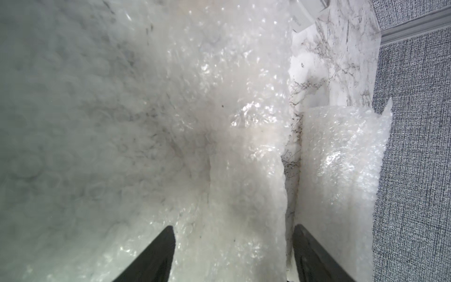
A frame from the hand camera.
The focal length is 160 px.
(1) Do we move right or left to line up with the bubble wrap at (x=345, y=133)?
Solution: Right
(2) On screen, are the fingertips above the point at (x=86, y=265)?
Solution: Yes
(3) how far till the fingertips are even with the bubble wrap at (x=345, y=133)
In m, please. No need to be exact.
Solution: 0.12m
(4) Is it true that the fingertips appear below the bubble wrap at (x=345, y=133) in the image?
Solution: Yes
